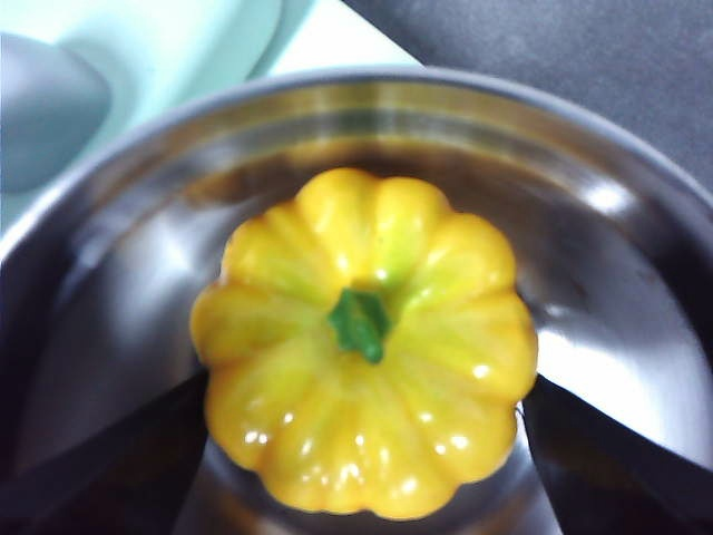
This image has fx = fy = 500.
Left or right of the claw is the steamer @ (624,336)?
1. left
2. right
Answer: 2.
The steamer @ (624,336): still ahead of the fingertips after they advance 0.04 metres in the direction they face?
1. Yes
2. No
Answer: 2.
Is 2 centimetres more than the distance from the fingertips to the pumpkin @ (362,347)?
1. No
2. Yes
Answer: 1.
